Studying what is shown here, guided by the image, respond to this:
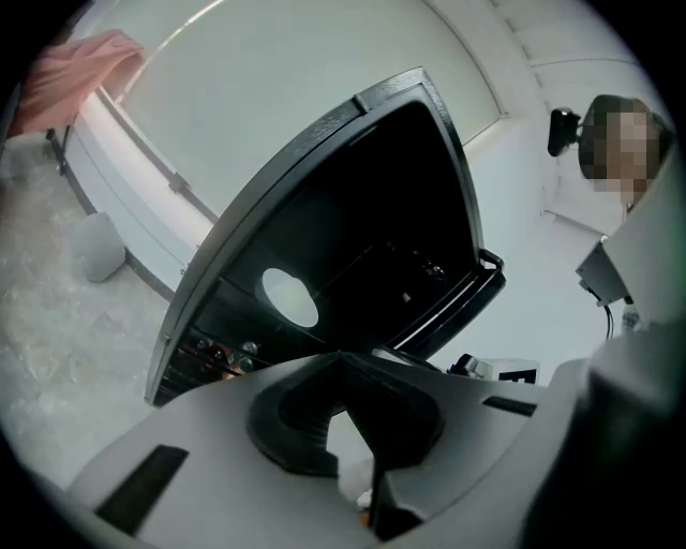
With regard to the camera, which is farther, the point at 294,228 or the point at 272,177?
the point at 294,228

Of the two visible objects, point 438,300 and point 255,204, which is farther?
point 438,300

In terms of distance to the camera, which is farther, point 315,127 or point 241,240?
point 241,240

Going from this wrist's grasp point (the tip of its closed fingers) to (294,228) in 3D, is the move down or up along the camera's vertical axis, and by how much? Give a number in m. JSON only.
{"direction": "up", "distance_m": 0.176}

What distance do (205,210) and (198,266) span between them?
77.7cm

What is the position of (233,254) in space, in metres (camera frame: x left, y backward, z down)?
(0.109, -0.144, -0.020)

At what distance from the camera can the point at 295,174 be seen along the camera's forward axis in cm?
12.5

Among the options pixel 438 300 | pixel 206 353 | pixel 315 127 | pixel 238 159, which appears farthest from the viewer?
pixel 238 159

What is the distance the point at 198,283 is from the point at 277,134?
761 mm

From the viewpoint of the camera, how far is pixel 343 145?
0.12 metres

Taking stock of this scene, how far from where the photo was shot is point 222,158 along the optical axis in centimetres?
53.9

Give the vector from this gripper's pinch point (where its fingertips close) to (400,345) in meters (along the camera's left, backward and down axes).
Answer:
(-0.108, -0.187, 0.089)

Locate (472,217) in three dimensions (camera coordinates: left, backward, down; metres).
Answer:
(-0.206, -0.208, -0.091)

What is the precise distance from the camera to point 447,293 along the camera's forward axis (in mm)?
287

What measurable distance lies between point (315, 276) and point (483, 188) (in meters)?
1.02

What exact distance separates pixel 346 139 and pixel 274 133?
721 millimetres

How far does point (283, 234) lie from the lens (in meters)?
0.41

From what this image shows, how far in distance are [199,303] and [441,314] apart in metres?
0.39

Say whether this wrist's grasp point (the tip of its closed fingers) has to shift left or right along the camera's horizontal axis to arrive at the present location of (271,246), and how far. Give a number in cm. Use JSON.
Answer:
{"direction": "left", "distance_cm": 20.3}

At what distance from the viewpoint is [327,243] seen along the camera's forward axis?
0.47 m

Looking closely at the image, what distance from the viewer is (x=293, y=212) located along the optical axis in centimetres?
39.7

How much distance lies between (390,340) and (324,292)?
0.30m

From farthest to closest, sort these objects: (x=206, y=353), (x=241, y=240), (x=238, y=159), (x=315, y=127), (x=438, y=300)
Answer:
(x=238, y=159), (x=206, y=353), (x=438, y=300), (x=241, y=240), (x=315, y=127)

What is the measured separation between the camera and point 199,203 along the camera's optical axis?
60.1 cm

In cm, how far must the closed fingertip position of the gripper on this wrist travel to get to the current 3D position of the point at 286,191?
14.1

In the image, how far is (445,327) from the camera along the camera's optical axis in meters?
0.27

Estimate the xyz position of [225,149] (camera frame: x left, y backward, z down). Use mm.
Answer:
(525, -525, -565)
